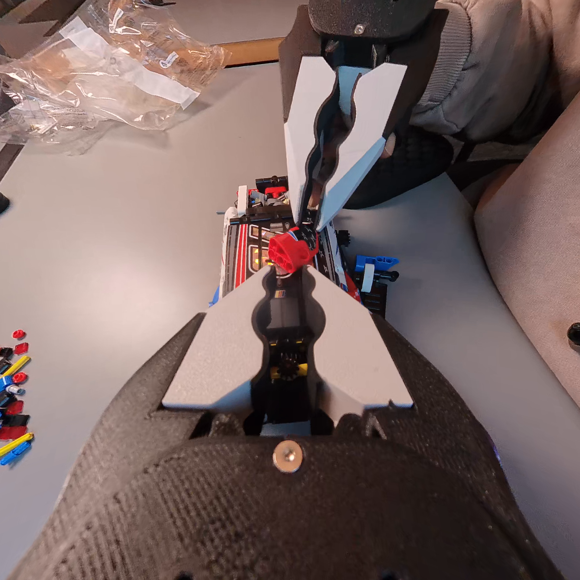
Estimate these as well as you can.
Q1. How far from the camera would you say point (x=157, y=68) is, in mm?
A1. Relative to the camera, point (x=157, y=68) sits at a depth of 399 mm.

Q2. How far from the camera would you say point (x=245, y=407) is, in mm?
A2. Relative to the camera, point (x=245, y=407) sits at a depth of 70 mm.

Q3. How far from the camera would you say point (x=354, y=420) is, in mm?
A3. Relative to the camera, point (x=354, y=420) sits at a depth of 60 mm.

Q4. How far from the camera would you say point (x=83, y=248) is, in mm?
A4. Relative to the camera, point (x=83, y=248) sits at a depth of 268 mm.

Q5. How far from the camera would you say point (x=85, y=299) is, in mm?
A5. Relative to the camera, point (x=85, y=299) sits at a depth of 236 mm.

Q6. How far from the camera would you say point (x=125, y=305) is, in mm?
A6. Relative to the camera, point (x=125, y=305) sits at a depth of 231 mm.

